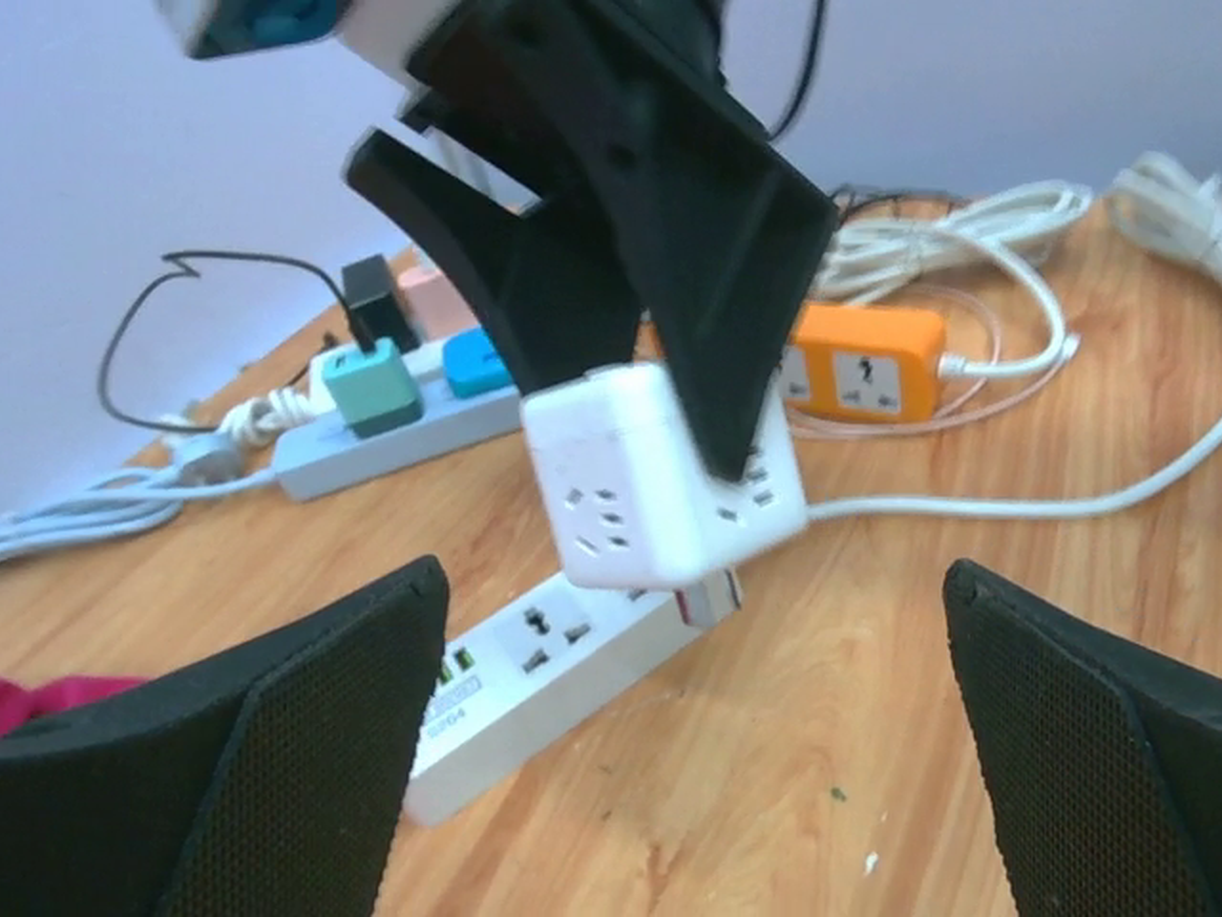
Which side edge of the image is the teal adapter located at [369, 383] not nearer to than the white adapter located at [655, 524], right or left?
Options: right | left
right
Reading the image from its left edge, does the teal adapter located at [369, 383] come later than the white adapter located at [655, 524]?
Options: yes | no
no
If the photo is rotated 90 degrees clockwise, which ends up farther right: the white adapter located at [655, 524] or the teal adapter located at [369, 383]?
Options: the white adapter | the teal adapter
the teal adapter
